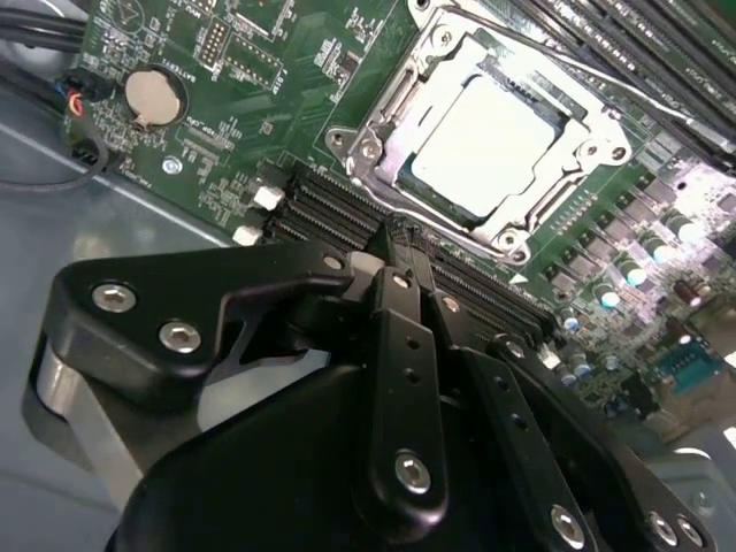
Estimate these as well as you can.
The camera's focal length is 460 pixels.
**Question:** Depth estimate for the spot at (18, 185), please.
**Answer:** Around 153 millimeters

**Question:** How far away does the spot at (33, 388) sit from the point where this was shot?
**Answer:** Around 76 millimeters

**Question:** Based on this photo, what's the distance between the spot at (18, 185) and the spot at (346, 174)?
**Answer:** Around 115 millimeters

